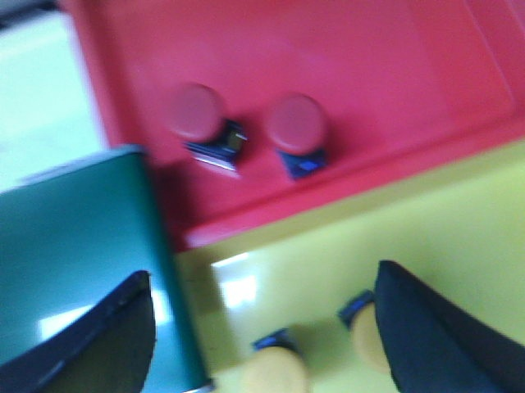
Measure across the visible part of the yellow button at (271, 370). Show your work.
True size ~ 3.4 cm
Edges: (244, 370), (306, 370)
Size in the image = 306 - 244 = 62 px
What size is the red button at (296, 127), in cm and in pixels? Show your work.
True size ~ 3.8 cm
Edges: (296, 94), (296, 155)
Size in the image = 155 - 94 = 61 px
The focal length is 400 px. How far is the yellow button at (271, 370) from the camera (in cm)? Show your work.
Depth = focal length * true size / size in the image = 400 * 3.4 / 62 = 21.9 cm
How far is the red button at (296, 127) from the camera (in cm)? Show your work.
Depth = focal length * true size / size in the image = 400 * 3.8 / 61 = 24.9 cm
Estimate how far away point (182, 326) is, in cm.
24.2
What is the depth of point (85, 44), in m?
0.325
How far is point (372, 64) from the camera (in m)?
0.330
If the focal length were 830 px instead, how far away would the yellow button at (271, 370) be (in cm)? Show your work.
Depth = focal length * true size / size in the image = 830 * 3.4 / 62 = 45.5 cm
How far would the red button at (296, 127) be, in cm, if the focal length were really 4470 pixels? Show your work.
Depth = focal length * true size / size in the image = 4470 * 3.8 / 61 = 278.5 cm
